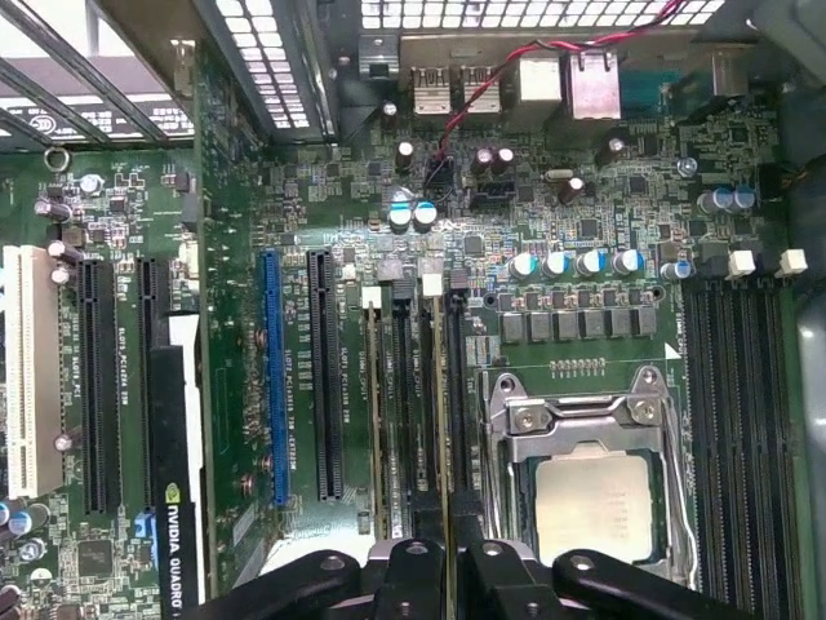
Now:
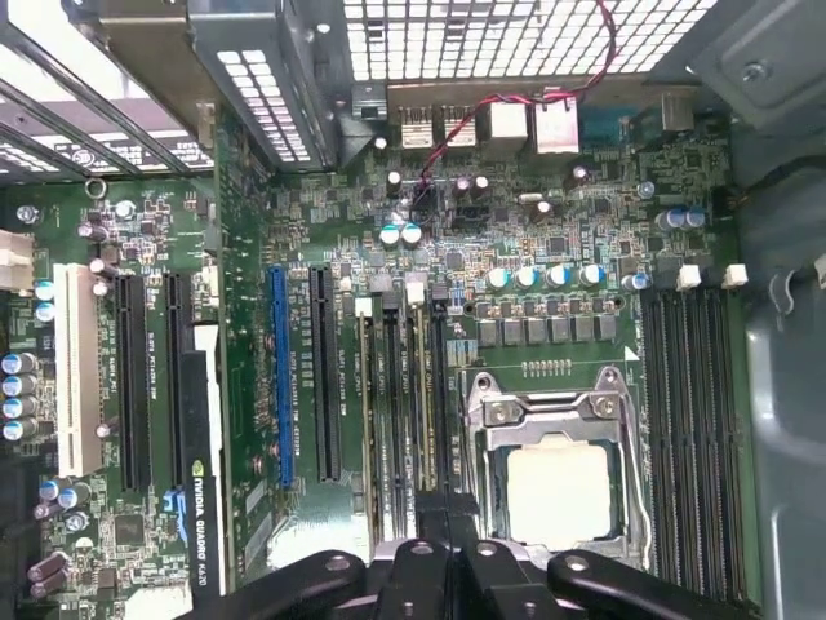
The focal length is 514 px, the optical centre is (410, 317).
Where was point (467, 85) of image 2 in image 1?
[494, 38]
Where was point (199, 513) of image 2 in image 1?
[174, 549]
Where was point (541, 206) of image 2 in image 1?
[573, 182]
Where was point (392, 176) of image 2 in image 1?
[404, 147]
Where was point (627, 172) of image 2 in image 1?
[666, 147]
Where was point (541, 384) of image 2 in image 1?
[572, 386]
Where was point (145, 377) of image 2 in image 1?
[114, 380]
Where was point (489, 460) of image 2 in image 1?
[515, 473]
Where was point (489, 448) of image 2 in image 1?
[515, 460]
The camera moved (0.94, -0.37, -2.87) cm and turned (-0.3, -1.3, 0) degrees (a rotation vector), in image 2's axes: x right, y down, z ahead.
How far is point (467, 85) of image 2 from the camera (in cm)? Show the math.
In image 1: (494, 38)
Lens distortion: small
Without the rotation = (494, 38) rotated by (0.3, 1.3, 0) degrees = (506, 33)
Parallax in y = 33 - 85 = -52 px
Pixels from centre = 33 - 317 = -284 px
Depth = (focal length * move down - pixels from centre * move ahead) / parallax = (514 * (-0.37) - (-284) * (-2.87)) / (-52) = (-190.18 - 815.08) / (-52) = -1005.26 / (-52) = 19.3 cm
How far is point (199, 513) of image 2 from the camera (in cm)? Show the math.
In image 1: (174, 549)
Lens distortion: small
Without the rotation = (174, 549) rotated by (0.3, 1.3, 0) degrees = (189, 543)
Parallax in y = 543 - 513 = 30 px
Pixels from centre = 543 - 317 = 226 px
Depth = (focal length * move down - pixels from centre * move ahead) / parallax = (514 * (-0.37) - 226 * (-2.87)) / 30 = (-190.18 - (-648.62)) / 30 = 458.44 / 30 = 15.3 cm
